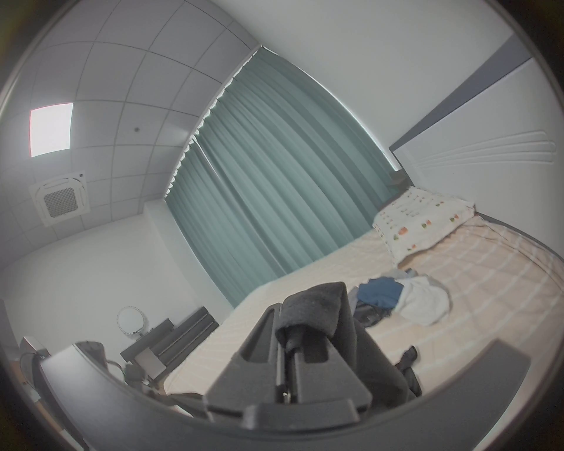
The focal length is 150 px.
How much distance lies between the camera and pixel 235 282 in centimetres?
253.1

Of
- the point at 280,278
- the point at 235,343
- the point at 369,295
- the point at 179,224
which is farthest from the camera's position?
the point at 179,224

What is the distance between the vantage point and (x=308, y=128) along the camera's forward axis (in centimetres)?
139.9

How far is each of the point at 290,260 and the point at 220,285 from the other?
67.58 inches

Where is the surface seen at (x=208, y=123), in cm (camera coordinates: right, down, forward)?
(-108.5, -152.3, 185.6)

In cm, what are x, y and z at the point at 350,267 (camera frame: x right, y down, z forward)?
(41.9, 25.4, 86.3)

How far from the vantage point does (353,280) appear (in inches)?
28.27

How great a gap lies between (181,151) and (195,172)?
19.78 inches

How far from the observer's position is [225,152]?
1.871m

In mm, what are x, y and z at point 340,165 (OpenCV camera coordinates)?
(585, -596, 1393)

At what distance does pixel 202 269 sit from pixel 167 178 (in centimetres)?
194.3

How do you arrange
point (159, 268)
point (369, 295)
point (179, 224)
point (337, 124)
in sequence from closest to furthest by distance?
point (369, 295) < point (337, 124) < point (159, 268) < point (179, 224)

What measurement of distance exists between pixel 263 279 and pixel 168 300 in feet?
6.012

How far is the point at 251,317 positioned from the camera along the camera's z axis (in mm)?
1087

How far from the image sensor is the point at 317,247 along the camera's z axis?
172.1cm

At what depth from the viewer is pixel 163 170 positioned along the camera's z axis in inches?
87.50

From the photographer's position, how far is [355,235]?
1512 mm

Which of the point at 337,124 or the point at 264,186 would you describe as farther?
the point at 264,186

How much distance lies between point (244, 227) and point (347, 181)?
4.720ft

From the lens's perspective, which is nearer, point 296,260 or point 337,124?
point 337,124

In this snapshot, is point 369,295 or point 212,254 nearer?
point 369,295

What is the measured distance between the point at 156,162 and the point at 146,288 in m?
2.169

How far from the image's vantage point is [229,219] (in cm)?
215.6
